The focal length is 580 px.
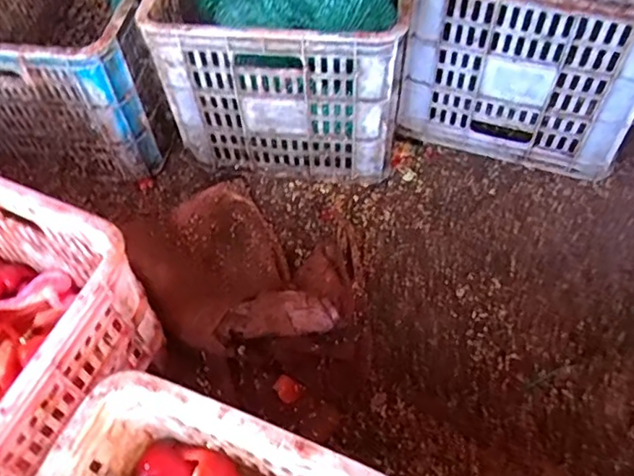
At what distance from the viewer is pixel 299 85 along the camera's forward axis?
0.761m

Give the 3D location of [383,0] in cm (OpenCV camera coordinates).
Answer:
(7.5, -26.8, 63.6)

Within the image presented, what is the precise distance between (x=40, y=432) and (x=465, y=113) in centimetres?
71.0

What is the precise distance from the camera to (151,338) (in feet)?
2.201

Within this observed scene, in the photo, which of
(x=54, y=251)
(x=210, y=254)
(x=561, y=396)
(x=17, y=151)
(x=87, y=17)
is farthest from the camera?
(x=87, y=17)

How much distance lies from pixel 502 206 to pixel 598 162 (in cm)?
16.1

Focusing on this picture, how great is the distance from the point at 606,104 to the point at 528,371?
37.4 centimetres

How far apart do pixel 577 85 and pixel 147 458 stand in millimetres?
698

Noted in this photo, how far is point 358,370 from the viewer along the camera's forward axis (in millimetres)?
741

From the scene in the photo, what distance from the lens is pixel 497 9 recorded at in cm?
73.5

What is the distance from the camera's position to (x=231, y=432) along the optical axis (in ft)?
1.453

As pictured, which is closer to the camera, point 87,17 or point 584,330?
point 584,330

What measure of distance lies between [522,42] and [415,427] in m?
0.510

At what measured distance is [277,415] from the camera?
71.3 centimetres

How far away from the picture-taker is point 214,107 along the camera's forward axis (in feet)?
2.685

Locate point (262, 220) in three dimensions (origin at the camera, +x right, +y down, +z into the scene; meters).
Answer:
(-0.086, -0.028, 0.884)

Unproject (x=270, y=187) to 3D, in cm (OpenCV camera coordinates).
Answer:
(-7.6, -8.2, 92.3)

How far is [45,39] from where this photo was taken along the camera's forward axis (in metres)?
1.129

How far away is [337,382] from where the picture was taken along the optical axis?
2.404ft

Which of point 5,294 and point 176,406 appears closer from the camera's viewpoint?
point 176,406

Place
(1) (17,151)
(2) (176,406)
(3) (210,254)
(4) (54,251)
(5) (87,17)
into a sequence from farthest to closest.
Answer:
1. (5) (87,17)
2. (1) (17,151)
3. (3) (210,254)
4. (4) (54,251)
5. (2) (176,406)

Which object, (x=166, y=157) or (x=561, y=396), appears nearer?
(x=561, y=396)

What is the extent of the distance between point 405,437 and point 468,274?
24.1 cm
